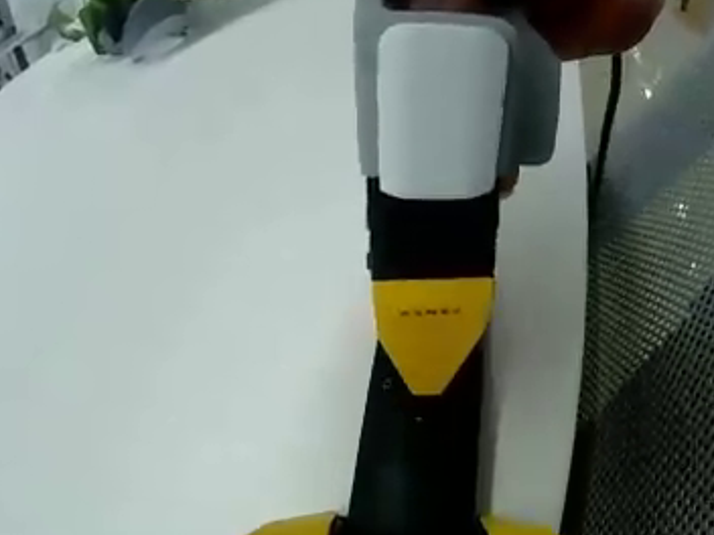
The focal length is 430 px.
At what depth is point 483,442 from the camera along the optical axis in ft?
0.414

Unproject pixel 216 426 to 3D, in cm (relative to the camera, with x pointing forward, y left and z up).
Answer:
(14.4, 5.3, -5.7)

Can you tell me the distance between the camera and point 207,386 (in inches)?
6.11

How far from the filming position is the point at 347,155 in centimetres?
24.0

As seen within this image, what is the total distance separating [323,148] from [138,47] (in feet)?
1.235

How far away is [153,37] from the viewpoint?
1.409ft

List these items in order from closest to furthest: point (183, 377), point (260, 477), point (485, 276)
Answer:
point (485, 276) < point (260, 477) < point (183, 377)

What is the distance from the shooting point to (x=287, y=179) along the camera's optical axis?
23.2 centimetres

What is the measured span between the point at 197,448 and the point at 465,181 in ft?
0.429

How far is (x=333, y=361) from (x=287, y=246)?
66mm

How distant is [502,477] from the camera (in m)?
0.117

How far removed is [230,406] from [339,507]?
0.182 feet

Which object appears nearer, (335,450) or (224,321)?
(335,450)

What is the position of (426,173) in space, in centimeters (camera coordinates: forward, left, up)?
(6.8, -1.1, 1.5)

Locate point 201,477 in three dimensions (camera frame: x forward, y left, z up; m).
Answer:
(0.131, 0.057, -0.072)

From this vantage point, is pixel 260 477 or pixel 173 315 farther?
pixel 173 315

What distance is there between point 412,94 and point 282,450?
120mm

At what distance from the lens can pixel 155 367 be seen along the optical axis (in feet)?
0.535

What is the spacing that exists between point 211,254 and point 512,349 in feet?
0.470

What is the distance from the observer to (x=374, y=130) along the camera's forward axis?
6.9cm

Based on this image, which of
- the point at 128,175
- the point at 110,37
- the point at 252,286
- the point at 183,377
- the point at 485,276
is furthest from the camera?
the point at 110,37

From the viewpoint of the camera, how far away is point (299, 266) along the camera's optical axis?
18.8 centimetres

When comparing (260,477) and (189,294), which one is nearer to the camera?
(260,477)
